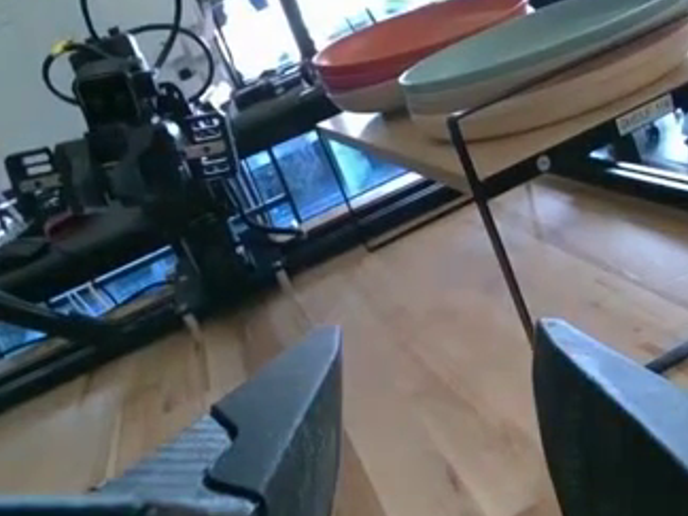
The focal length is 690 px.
### Say whether the surface at (x=491, y=415) sits closer to the lens than the surface at (x=181, y=270) does. Return a boolean.
True

### Can you tell if the surface at (x=24, y=408) is closer to the camera than the surface at (x=115, y=160)? Return a boolean.
False

### Which is closest to the camera between the surface at (x=334, y=461) and the surface at (x=544, y=213)?
The surface at (x=334, y=461).

### is the surface at (x=483, y=107) closer than 30 inches to the camera
Return a boolean.
True

### Give the 3D distance separating the surface at (x=115, y=160) and the surface at (x=334, y=461). No need to be exact.
21 inches.

